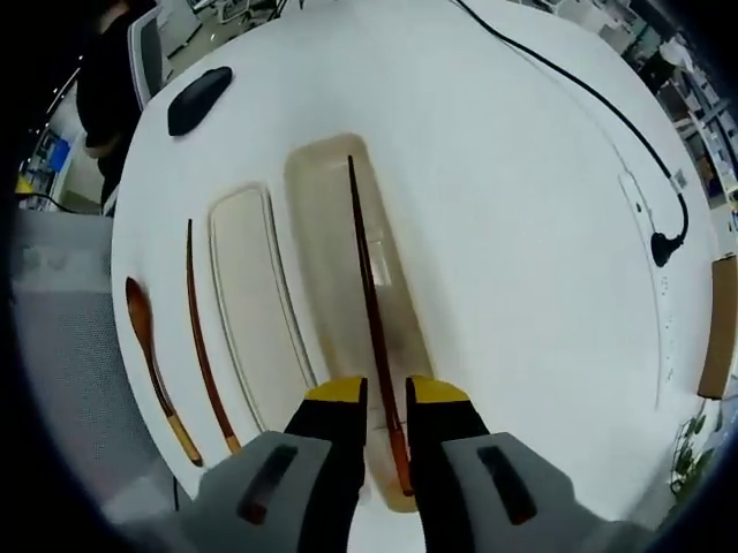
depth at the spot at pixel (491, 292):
13.6 centimetres
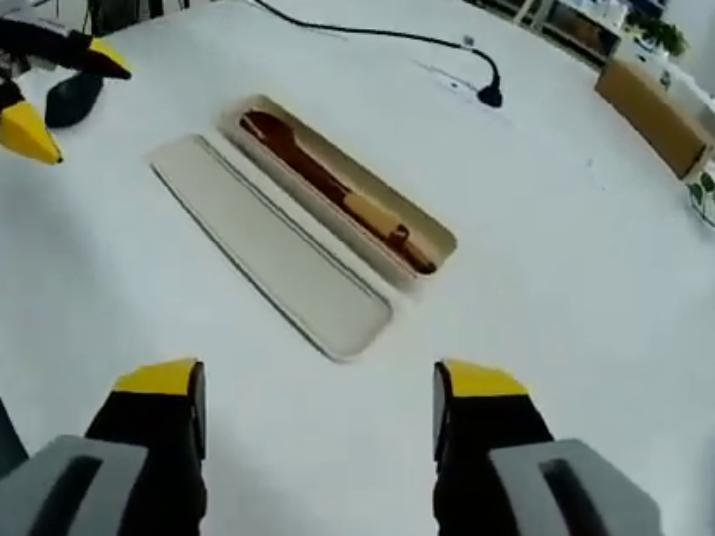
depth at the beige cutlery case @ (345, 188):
27.4 centimetres
